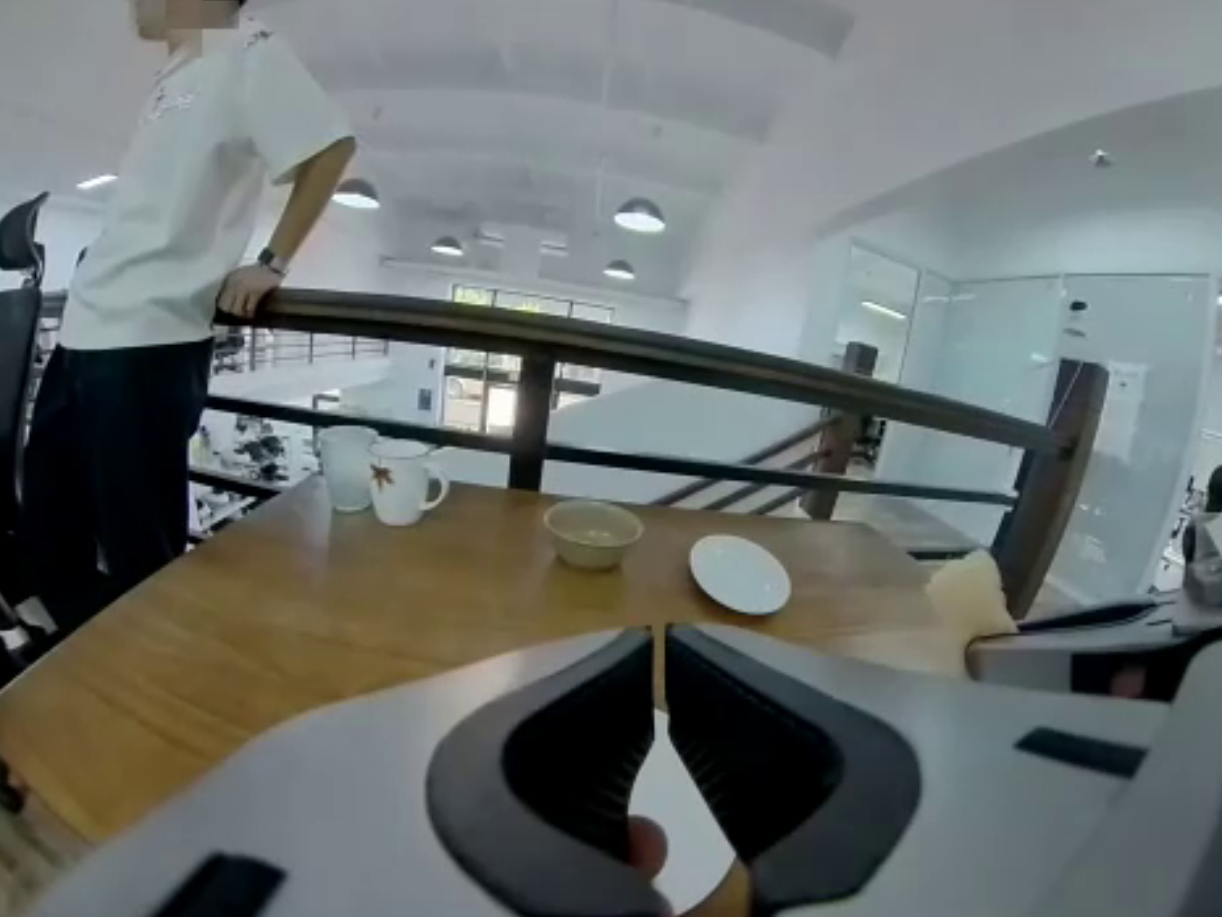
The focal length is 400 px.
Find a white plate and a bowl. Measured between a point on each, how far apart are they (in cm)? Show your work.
White plate: pixel (734, 571), depth ≈ 48.8 cm
Bowl: pixel (605, 524), depth ≈ 49.8 cm
Difference in the image plane ≈ 17.4 cm
Depth difference = 49.8 - 48.8 = 1.0 cm
Distance = √(difference in the image plane² + depth difference²) = √(17.4² + 1.0²) = 17.4 cm
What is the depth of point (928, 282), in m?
3.433
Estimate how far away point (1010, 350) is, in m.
2.807
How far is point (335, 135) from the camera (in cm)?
47.5
